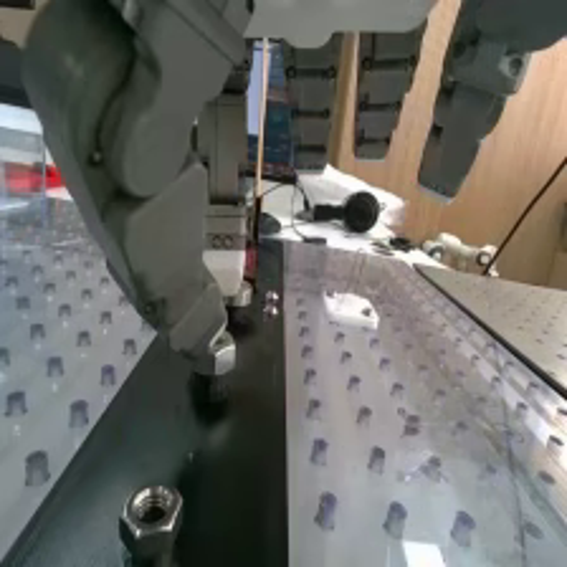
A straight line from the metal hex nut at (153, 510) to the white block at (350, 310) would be 19.8 centimeters long.
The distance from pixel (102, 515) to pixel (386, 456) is 10.4 centimeters.
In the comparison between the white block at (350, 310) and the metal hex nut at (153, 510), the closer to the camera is the metal hex nut.
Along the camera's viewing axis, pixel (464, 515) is 12.4 centimeters out.
